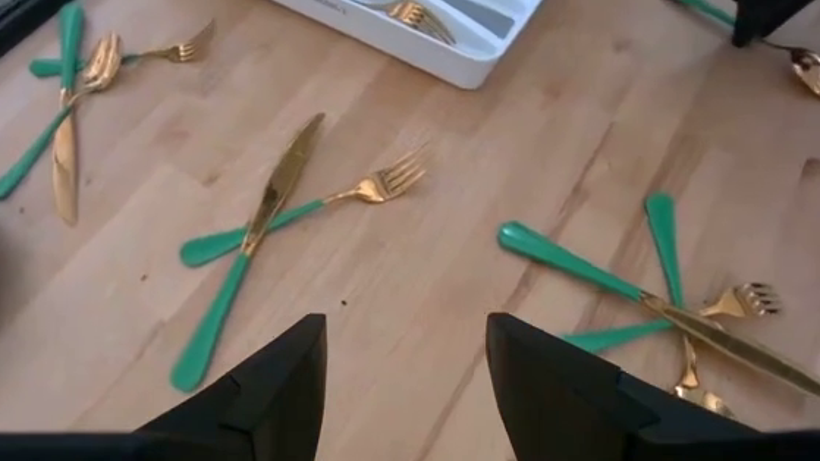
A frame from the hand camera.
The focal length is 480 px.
Sideways bump of the green handle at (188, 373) with the gripper: leading edge is left or right, camera view?
A) left
B) right
A
Should someone push the green handle rightward, as the camera sees it, to bring it within the gripper's reach?
A) yes
B) no
A
